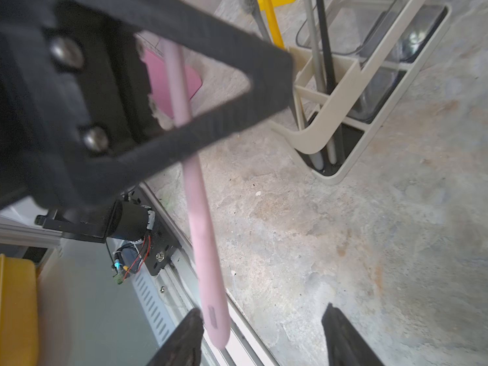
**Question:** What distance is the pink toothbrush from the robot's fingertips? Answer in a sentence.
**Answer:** The pink toothbrush is 2.3 centimeters away.

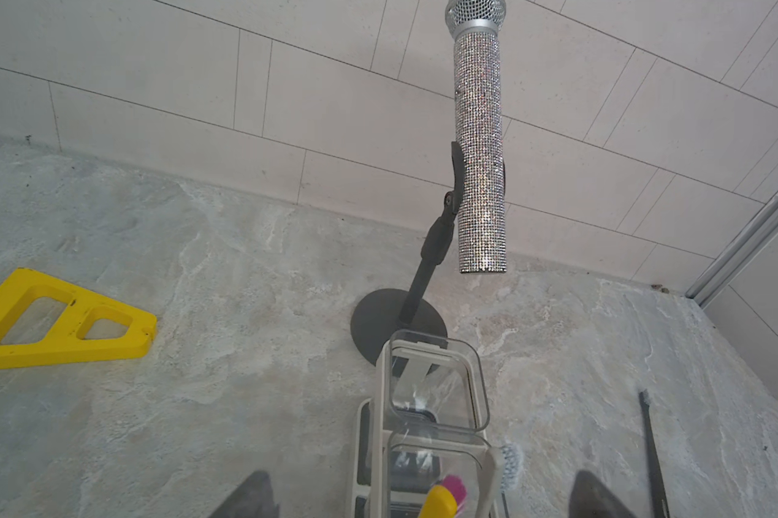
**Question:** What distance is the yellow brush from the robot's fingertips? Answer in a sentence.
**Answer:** The yellow brush is 8.0 centimeters away.

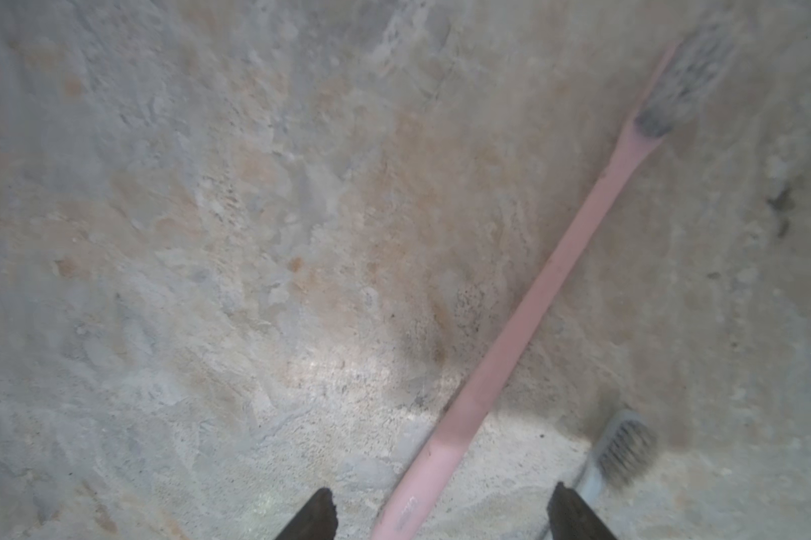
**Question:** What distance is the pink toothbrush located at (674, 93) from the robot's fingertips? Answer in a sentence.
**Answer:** The pink toothbrush is 11.7 centimeters away.

